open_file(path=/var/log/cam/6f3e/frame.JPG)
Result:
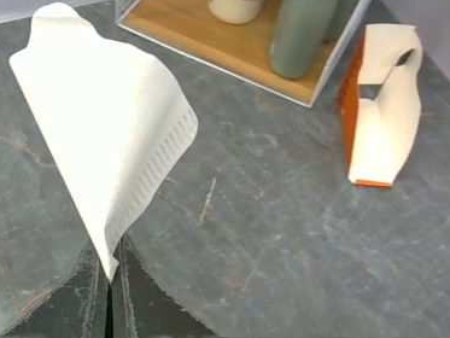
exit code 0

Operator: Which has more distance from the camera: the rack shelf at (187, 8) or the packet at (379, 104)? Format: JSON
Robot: {"value": "rack shelf"}
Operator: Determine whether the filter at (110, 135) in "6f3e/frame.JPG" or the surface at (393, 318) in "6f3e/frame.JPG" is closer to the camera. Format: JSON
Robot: {"value": "filter at (110, 135) in \"6f3e/frame.JPG\""}
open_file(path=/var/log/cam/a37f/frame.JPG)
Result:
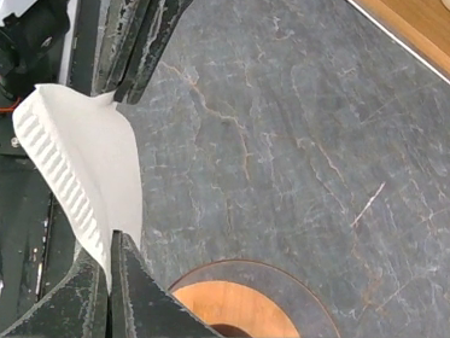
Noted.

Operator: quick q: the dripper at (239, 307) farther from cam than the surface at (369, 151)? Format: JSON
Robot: {"value": false}
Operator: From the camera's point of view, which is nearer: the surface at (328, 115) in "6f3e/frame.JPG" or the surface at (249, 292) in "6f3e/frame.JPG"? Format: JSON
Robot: {"value": "surface at (249, 292) in \"6f3e/frame.JPG\""}
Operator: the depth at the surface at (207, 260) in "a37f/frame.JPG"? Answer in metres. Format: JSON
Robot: {"value_m": 0.543}
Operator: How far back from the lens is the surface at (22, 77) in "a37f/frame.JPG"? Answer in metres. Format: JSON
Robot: {"value_m": 0.531}
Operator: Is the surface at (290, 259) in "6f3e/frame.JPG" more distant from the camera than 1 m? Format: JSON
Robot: {"value": false}
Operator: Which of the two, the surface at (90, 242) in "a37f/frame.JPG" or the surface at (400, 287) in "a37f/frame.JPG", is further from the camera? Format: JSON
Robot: {"value": "surface at (400, 287) in \"a37f/frame.JPG\""}
